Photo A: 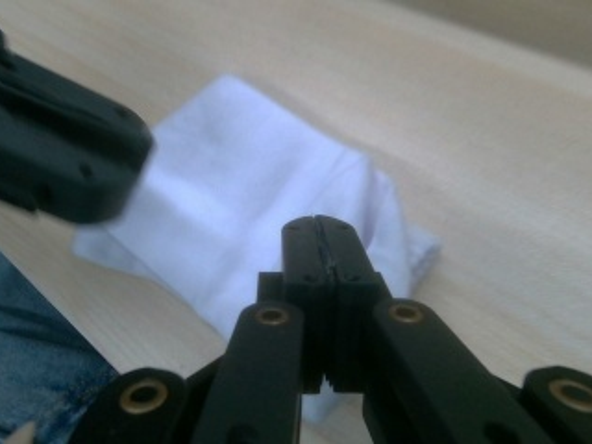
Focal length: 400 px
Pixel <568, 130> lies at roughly 147 mm from the camera.
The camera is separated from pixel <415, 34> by 170 mm.
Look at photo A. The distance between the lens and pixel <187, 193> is 161 mm.
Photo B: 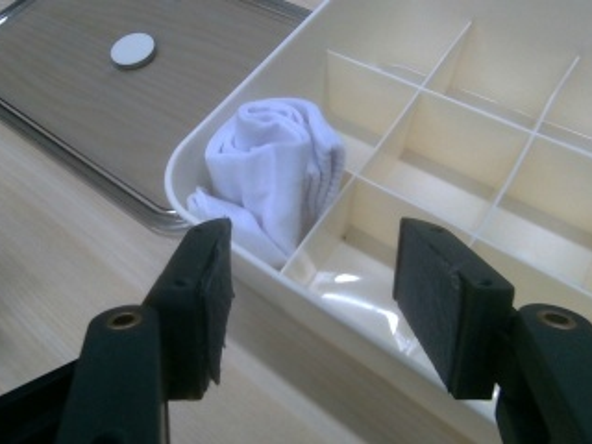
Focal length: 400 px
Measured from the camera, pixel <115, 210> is 244 mm away.
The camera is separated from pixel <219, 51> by 304 mm.
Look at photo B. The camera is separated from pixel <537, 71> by 231 mm.
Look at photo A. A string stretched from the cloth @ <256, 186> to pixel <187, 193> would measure 29 mm.
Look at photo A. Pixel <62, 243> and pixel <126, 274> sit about 42 mm from each other.
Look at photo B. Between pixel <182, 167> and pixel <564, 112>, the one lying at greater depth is pixel <564, 112>.
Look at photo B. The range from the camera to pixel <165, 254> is 228 mm.
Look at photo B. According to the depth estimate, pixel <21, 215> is 248 mm from the camera.
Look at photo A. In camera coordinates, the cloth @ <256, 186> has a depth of 156 mm.
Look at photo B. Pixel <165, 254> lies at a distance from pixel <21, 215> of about 105 mm.
